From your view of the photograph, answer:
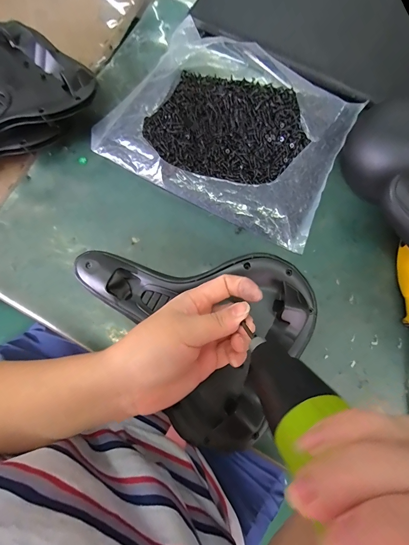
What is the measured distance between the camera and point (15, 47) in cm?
38.2

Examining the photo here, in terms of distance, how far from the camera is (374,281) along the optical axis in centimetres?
35.5

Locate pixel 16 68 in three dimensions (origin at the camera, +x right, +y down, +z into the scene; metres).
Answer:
(-0.243, -0.264, 0.377)

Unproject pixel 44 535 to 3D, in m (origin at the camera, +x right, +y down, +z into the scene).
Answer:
(-0.081, 0.133, 0.147)

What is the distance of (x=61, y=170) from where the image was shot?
0.39 metres

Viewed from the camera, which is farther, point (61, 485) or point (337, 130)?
point (337, 130)

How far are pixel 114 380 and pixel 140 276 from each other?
0.452ft

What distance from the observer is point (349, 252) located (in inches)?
14.38

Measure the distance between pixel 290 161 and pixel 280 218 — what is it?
0.07 m

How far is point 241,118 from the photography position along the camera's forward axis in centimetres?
38.5

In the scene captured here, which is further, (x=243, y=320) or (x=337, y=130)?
(x=337, y=130)

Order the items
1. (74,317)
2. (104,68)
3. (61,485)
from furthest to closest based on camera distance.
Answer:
(104,68) > (74,317) > (61,485)

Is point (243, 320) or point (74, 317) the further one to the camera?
point (74, 317)

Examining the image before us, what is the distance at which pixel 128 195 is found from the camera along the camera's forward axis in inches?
15.15

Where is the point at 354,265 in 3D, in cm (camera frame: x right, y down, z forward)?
(18.6, -0.8, 36.1)

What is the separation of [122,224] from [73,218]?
0.211 ft

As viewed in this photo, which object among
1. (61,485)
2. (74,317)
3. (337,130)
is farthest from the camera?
(337,130)

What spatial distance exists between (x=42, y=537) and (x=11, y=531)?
1.5cm

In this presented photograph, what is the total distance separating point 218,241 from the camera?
370 mm

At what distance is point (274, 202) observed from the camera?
1.196 ft

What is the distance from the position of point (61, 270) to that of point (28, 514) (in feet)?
0.86

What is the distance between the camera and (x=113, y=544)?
15.9 cm

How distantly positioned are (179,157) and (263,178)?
0.11 meters
